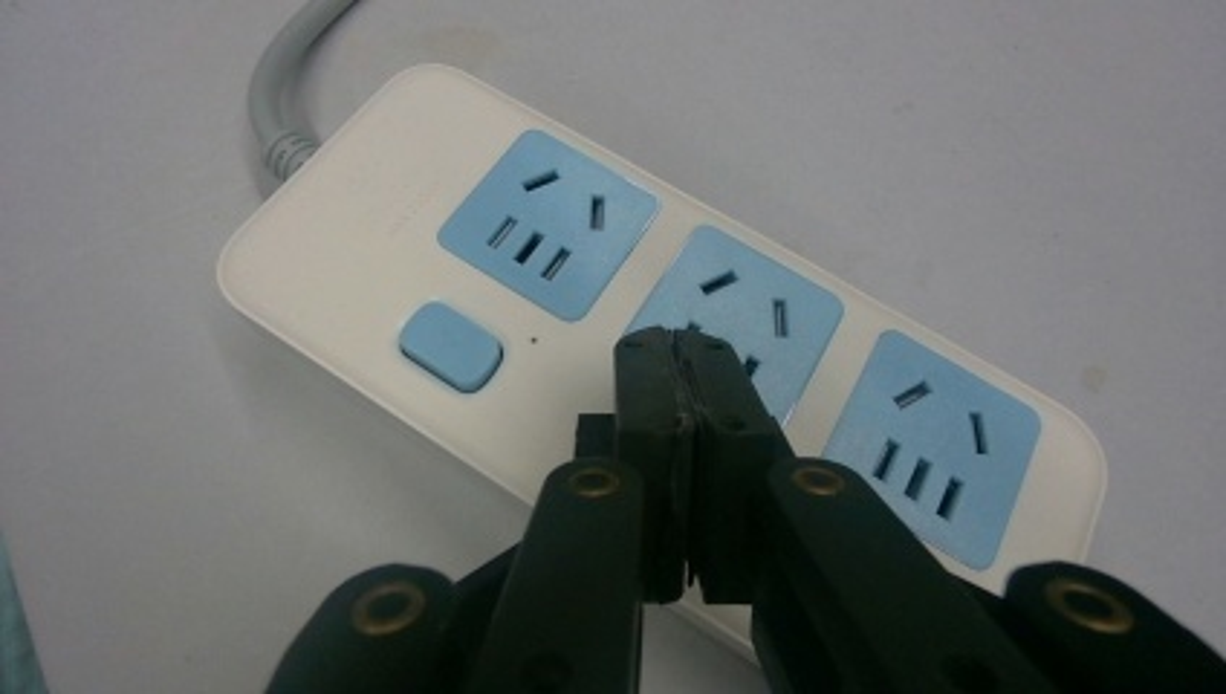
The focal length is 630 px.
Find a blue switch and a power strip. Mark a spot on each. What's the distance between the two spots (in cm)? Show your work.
Blue switch: pixel (449, 345), depth ≈ 11.4 cm
Power strip: pixel (466, 247), depth ≈ 12.2 cm
Difference across the image ≈ 1.9 cm
Depth difference = 12.2 − 11.4 = 0.8 cm
Straight-line distance = √(difference across the image² + depth difference²) = √(1.9² + 0.8²) = 2.1 cm
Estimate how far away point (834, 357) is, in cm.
11.9
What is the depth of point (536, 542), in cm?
6.1
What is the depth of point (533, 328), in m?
0.118
